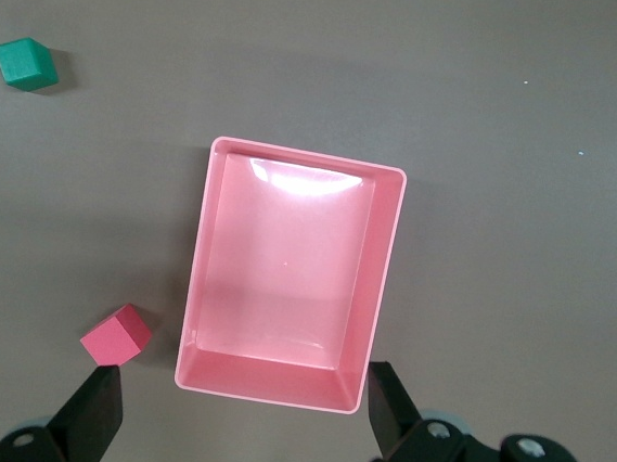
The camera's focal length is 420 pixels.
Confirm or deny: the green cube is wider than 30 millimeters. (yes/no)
yes
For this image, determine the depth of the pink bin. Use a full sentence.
The image puts the pink bin at a depth of 610 millimeters.
